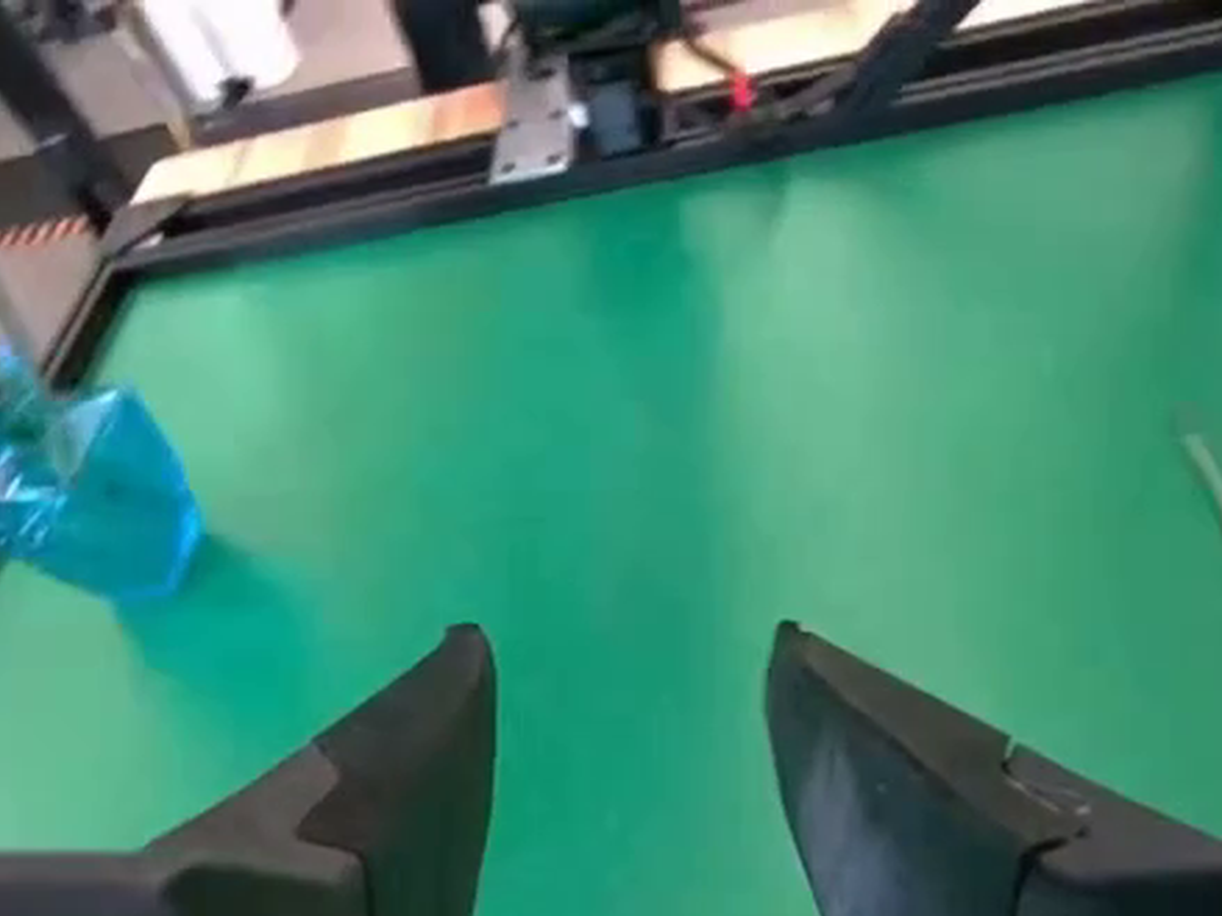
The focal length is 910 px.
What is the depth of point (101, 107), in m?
3.006
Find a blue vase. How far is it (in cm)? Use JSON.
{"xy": [73, 499], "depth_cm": 37.6}
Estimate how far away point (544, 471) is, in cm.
43.0
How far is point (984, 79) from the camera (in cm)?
51.5
